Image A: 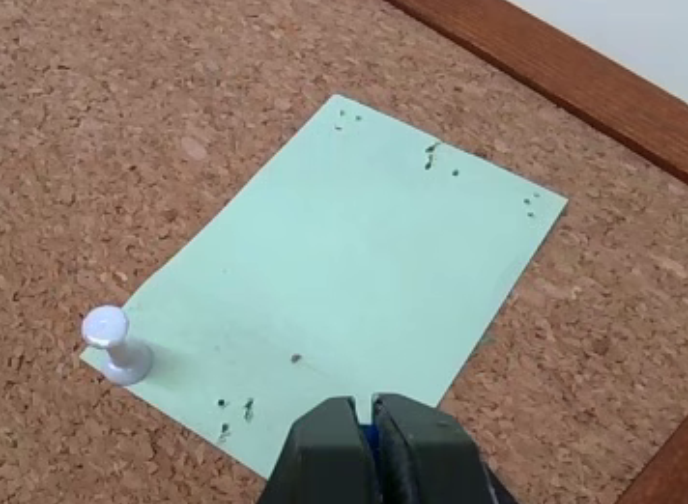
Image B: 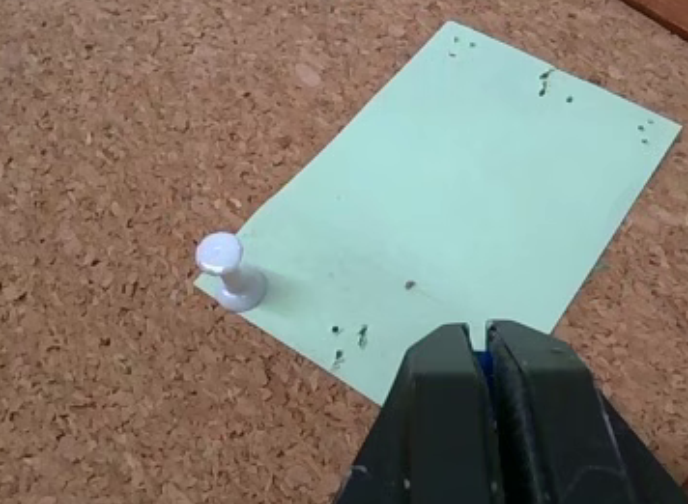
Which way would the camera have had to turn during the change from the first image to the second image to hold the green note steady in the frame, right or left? right
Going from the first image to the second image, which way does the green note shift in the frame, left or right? right
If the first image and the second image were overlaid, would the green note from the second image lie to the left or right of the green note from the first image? right
